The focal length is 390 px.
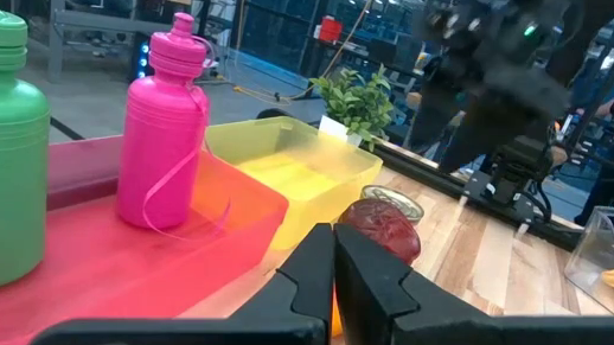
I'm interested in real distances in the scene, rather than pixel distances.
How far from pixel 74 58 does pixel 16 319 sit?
13.321 feet

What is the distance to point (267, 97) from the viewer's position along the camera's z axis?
4292 millimetres

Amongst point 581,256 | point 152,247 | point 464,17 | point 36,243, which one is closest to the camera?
point 36,243

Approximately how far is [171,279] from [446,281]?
1.082 ft

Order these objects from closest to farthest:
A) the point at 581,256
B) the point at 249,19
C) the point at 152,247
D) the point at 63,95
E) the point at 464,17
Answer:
the point at 464,17 < the point at 152,247 < the point at 581,256 < the point at 63,95 < the point at 249,19

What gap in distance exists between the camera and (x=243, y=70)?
4.984 metres

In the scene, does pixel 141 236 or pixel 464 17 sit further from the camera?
pixel 141 236

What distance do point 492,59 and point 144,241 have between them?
348 mm

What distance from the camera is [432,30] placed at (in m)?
0.317

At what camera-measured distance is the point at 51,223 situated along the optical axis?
0.345 meters

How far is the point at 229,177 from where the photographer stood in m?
0.399

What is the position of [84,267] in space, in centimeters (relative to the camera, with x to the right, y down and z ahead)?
(-18.3, 7.8, 31.1)

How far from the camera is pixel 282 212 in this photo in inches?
14.07

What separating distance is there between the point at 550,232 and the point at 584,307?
196 mm

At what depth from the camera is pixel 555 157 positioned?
64.2cm

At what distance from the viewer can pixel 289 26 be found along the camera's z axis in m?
4.793

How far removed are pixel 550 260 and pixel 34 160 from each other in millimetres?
674

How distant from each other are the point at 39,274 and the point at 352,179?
33.4 centimetres

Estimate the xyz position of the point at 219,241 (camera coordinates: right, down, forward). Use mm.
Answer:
(-66, 52, 289)

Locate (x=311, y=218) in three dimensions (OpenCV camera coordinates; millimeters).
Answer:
(4, 50, 421)

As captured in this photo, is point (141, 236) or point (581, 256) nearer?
point (141, 236)

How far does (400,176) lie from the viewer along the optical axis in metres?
0.756
